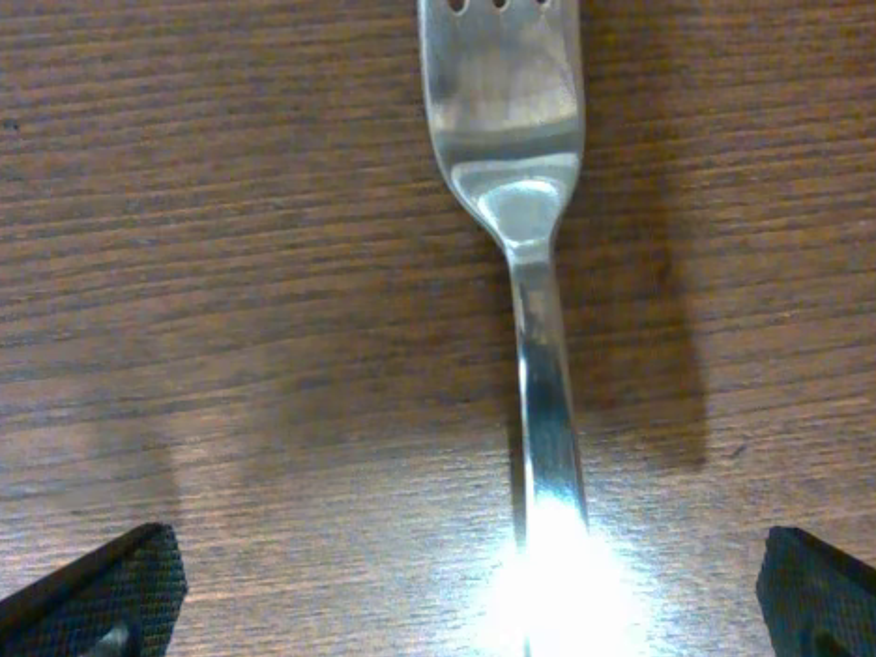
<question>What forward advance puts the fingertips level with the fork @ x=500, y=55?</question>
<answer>Close to 3.3 cm.</answer>
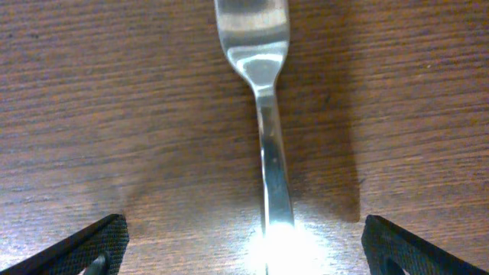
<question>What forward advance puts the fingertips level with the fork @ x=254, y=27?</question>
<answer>Close to 2.2 cm.</answer>
